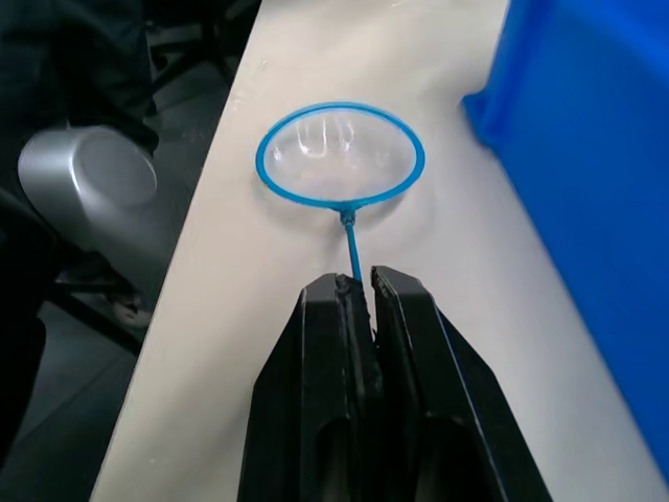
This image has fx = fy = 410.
Please determine whether pixel (328, 256) is closer to the camera than pixel (349, 170). Yes or no?
Answer: Yes
Please determine whether pixel (398, 306) is closer to the camera than pixel (488, 138). Yes or no?
Answer: Yes
What is the distance between the camera and pixel (336, 344)? Tell me briefly.
Answer: 65 mm, roughly.
